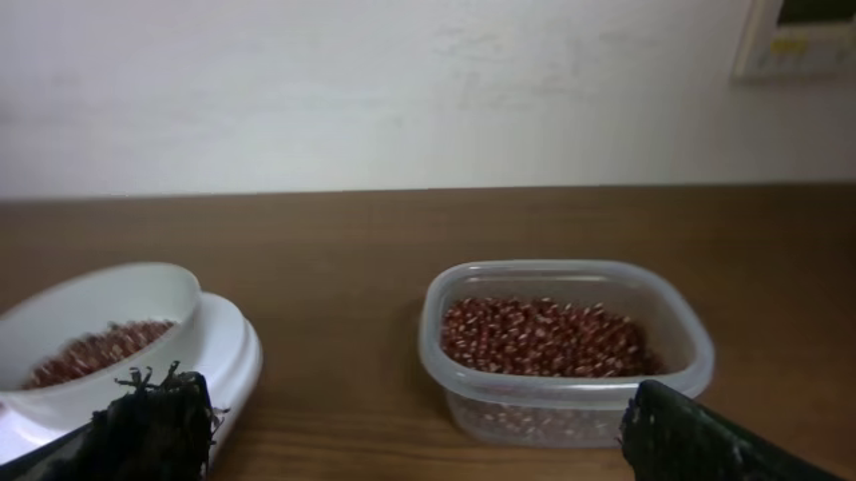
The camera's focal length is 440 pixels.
the scale at <228, 362> left-right relation to gripper:
Left.
fingertip plane to the scale at <228, 362>:
0.159 m.
